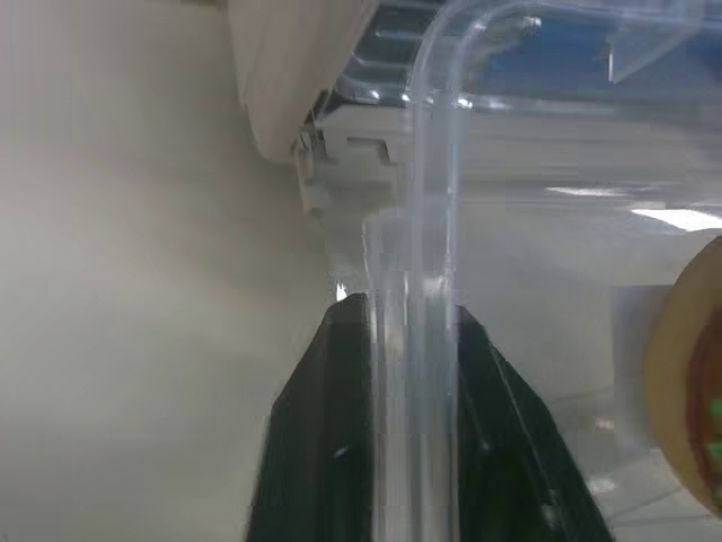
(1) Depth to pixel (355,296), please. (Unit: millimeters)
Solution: Approximately 84 millimeters
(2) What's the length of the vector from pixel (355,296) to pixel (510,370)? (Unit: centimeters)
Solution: Approximately 3.0 centimeters
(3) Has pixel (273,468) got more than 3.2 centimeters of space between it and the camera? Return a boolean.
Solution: True
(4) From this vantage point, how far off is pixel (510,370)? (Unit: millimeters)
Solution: Approximately 74 millimeters
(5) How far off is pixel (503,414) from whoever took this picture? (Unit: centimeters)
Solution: Approximately 6.5 centimeters
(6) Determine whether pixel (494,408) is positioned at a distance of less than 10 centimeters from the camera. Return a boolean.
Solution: True
